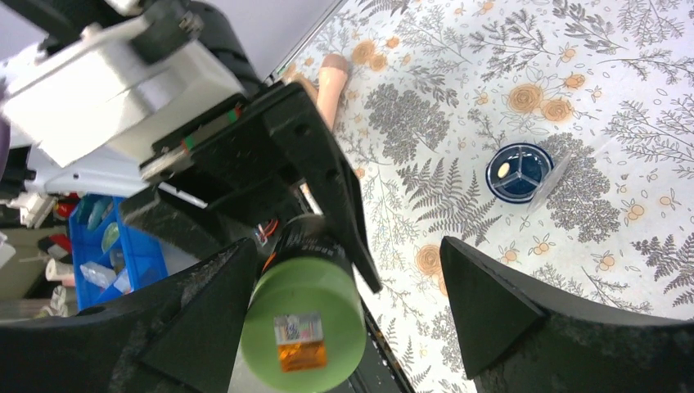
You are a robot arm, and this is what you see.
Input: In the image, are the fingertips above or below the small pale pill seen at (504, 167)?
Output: The fingertips appear below the small pale pill seen at (504, 167) in the image.
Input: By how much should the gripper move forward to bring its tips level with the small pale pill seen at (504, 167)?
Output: Roughly 22.4 cm ahead of the tips.
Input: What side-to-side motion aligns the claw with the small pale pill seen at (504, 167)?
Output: 18.8 cm to the right, roughly.
